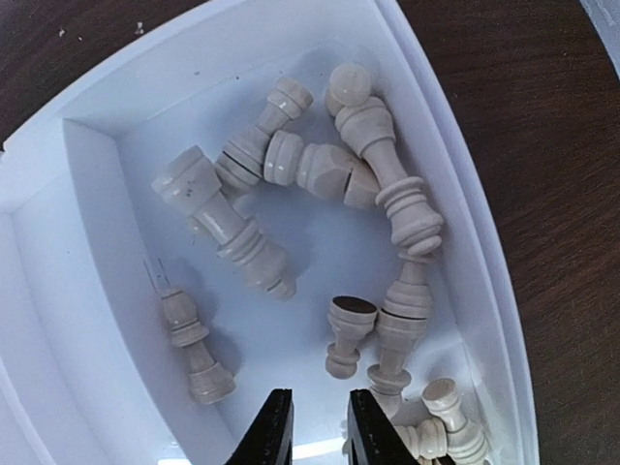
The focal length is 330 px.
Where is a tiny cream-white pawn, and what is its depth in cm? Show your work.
Location: (325, 170)
Edge pixels: (266, 154), (378, 186)
Size in pixels = sqrt((378 - 266)^2 + (186 - 154)^2) = 116 px
Actual size ≈ 3.4 cm
Depth = focal length * actual size / size in pixels = 330 * 3.4 / 116 = 9.7 cm
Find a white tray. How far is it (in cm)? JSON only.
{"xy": [84, 223], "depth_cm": 8.3}
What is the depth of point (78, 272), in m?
0.116
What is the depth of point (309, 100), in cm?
9.9
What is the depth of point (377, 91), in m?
0.098
